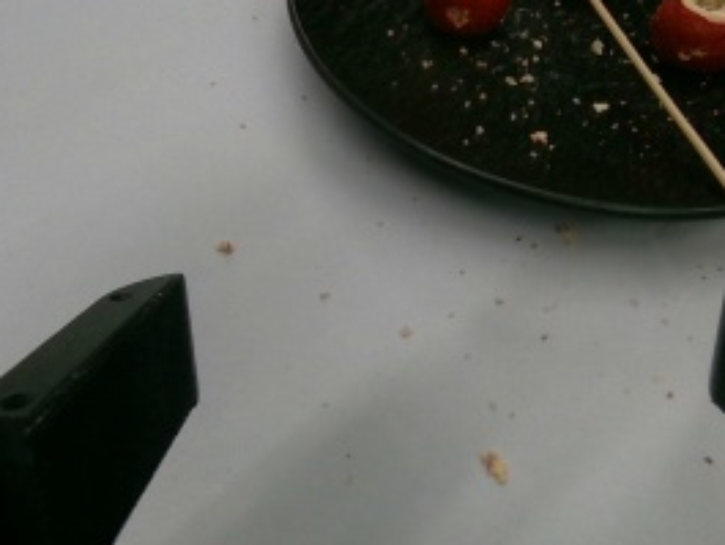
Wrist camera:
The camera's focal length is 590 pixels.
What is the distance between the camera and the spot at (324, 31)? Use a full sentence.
From the lens, the spot at (324, 31) is about 18.7 cm away.
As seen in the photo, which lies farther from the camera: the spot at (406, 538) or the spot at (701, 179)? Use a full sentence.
In terms of distance to the camera, between the spot at (406, 538) and the spot at (701, 179) the larger belongs to the spot at (701, 179).
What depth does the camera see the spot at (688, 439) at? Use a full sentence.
The spot at (688, 439) appears at a camera distance of 13.8 cm.
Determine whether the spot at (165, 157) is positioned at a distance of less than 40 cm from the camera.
yes
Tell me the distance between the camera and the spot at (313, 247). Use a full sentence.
The estimated depth of the spot at (313, 247) from the camera is 16.8 cm.
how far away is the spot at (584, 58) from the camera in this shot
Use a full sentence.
In camera coordinates, the spot at (584, 58) has a depth of 19.8 cm.
